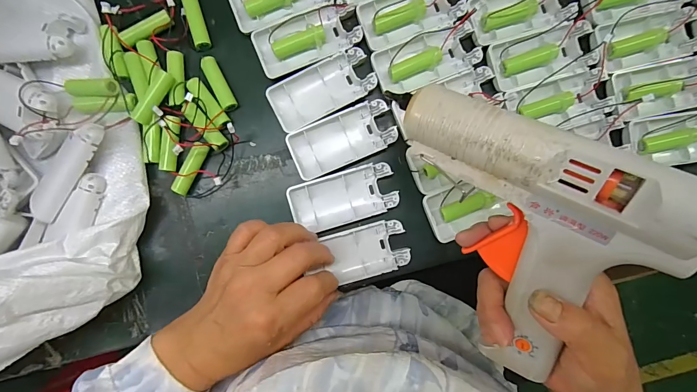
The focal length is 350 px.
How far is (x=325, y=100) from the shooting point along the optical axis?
325 mm

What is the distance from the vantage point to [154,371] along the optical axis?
0.857 feet

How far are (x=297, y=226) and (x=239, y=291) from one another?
0.064 metres

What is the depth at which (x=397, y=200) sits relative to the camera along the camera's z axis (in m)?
0.312

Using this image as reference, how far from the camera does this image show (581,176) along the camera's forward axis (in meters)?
0.187

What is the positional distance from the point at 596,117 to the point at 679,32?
10.5 centimetres

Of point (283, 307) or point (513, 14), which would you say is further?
point (513, 14)

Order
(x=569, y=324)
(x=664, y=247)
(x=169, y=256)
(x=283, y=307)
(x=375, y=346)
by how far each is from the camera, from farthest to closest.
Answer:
1. (x=169, y=256)
2. (x=375, y=346)
3. (x=283, y=307)
4. (x=569, y=324)
5. (x=664, y=247)

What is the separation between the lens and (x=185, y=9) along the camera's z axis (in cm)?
31.9

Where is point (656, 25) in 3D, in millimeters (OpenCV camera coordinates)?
(277, -152, 314)

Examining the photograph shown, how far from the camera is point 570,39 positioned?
31.6 centimetres

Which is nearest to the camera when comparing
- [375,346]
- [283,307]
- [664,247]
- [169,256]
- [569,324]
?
[664,247]

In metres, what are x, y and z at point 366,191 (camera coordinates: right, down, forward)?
(0.017, -0.004, 0.323)

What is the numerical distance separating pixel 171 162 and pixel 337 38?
19.0cm

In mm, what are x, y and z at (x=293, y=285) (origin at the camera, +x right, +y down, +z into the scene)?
(-41, 66, 259)

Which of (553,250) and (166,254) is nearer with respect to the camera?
(553,250)

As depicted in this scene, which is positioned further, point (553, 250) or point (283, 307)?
point (283, 307)

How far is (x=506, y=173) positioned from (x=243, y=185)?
0.225m

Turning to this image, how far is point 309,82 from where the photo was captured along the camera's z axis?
1.045ft

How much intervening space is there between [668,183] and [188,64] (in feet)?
1.181

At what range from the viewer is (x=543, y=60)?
310 mm

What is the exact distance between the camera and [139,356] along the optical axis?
0.272 m

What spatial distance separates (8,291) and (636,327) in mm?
1365
